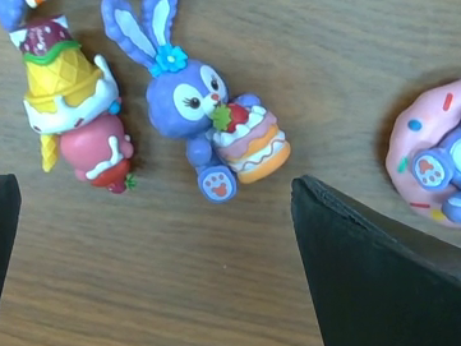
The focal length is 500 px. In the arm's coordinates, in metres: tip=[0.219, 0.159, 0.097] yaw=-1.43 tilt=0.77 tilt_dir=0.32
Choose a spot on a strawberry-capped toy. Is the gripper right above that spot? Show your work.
Strawberry-capped toy: pixel (72, 101)
Spot straight below the gripper: (187, 142)
Gap right in the picture ≈ -0.041 m
Gap up in the picture ≈ 0.022 m
Picture right, in the arm's axes = (cos(yaw), sin(yaw)) = (cos(-1.43), sin(-1.43)) = (0.140, -0.990)
Picture up, in the arm's axes = (-sin(yaw), cos(yaw)) = (0.990, 0.140)
Move = gap right × picture right + gap up × picture up = -0.041 × (0.140, -0.990) + 0.022 × (0.990, 0.140) = (0.016, 0.044) m
Goal = tip + move = (0.219, 0.159) + (0.016, 0.044) = (0.235, 0.203) m
Length of the move = √(0.016² + 0.044²) = 0.047 m
Lined up (within 0.02 m)? 0.047 ≥ 0.02, so no
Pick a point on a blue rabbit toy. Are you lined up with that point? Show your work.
Blue rabbit toy: pixel (188, 92)
Spot straight below the gripper: (187, 142)
Gap right in the picture ≈ 0.004 m
Gap up in the picture ≈ 0.025 m
Picture right, in the arm's axes = (cos(yaw), sin(yaw)) = (cos(-1.43), sin(-1.43)) = (0.140, -0.990)
Picture up, in the arm's axes = (-sin(yaw), cos(yaw)) = (0.990, 0.140)
Move = gap right × picture right + gap up × picture up = 0.004 × (0.140, -0.990) + 0.025 × (0.990, 0.140) = (0.025, 0.000) m
Goal = tip + move = (0.219, 0.159) + (0.025, 0.000) = (0.244, 0.159) m
Length of the move = √(0.025² + 0.000²) = 0.025 m
Lined up (within 0.02 m)? 0.025 ≥ 0.02, so no
